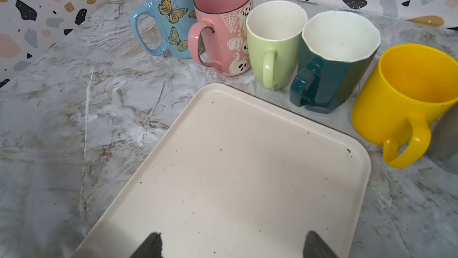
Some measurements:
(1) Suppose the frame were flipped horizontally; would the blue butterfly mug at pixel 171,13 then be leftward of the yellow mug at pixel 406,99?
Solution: no
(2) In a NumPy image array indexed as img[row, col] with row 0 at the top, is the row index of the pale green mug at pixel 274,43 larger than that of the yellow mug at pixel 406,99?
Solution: no
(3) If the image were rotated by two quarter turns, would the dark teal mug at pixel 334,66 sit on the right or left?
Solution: left
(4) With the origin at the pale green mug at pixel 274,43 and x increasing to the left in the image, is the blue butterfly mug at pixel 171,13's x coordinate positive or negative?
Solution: positive
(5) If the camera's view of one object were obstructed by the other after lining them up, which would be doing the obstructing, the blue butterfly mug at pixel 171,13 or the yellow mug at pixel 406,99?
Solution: the yellow mug
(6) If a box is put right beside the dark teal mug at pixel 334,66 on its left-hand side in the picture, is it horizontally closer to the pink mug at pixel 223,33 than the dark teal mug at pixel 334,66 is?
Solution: yes
